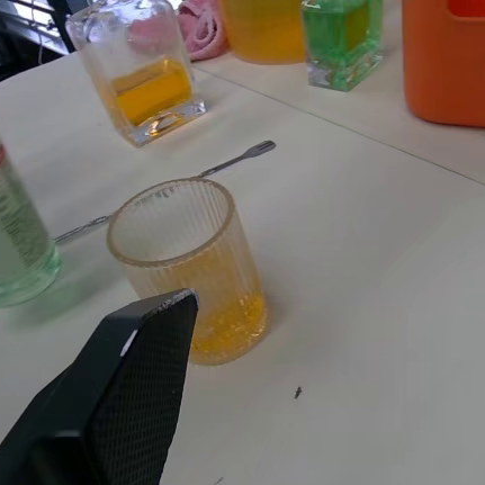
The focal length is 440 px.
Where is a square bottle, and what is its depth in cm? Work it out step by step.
Location: (140, 70)
Edges: (93, 84), (184, 44)
Apparent size = √((184 − 93)² + (84 − 44)²) = 99 px
Physical size ≈ 9.8 cm
Distance = focal length × physical size ÷ apparent size = 440 × 9.8 ÷ 99 = 43.6 cm
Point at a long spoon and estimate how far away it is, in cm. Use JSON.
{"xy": [257, 150], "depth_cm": 43.3}
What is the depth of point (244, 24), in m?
0.543
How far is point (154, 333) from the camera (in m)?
0.077
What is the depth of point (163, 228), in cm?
26.2
